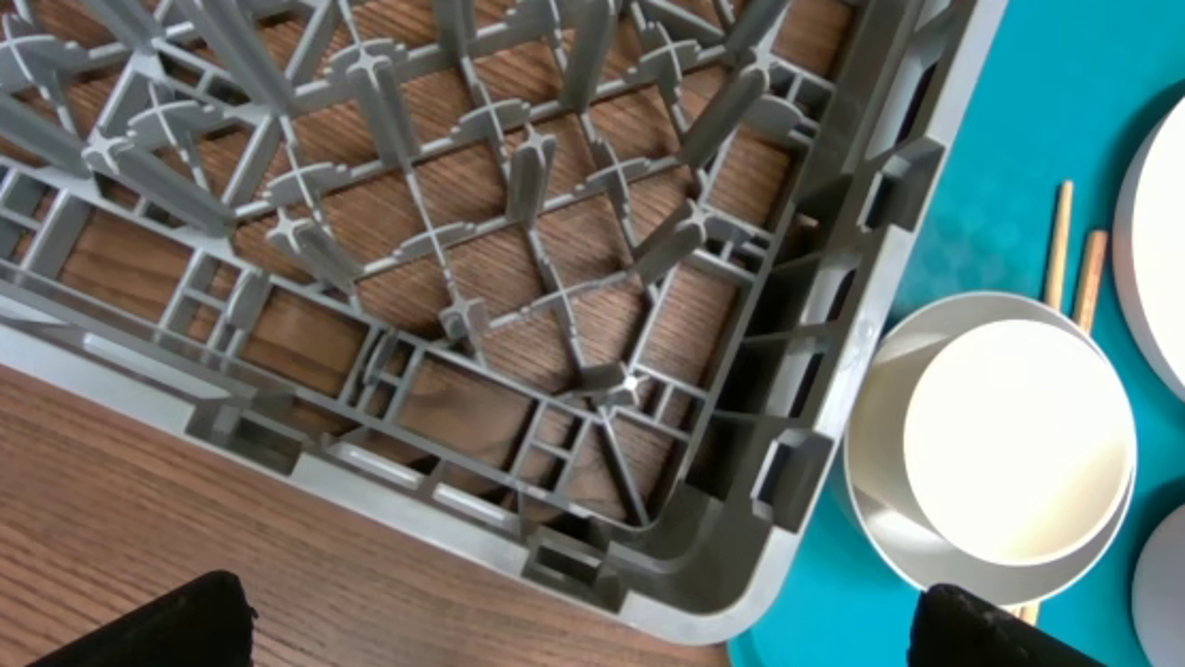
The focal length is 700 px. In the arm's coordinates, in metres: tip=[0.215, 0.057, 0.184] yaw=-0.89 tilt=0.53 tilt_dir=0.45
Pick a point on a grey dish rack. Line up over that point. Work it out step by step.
Grey dish rack: at (755, 512)
Where the gripper would land: (520, 477)
Error right in the picture ≈ 0.068 m
Error up in the picture ≈ -0.004 m
Picture right, in the arm's axes = (cos(yaw), sin(yaw)) = (cos(-0.89), sin(-0.89)) = (0.629, -0.777)
Picture up, in the arm's axes = (-sin(yaw), cos(yaw)) = (0.777, 0.629)
Move = error right × picture right + error up × picture up = 0.068 × (0.629, -0.777) + (-0.004) × (0.777, 0.629) = (0.040, -0.055) m
New position = tip + move = (0.215, 0.057) + (0.040, -0.055) = (0.255, 0.002) m
Distance to move = √(0.040² + (-0.055)²) = 0.068 m
Lined up before the move (within 0.02 m)? 0.068 ≥ 0.02, so no
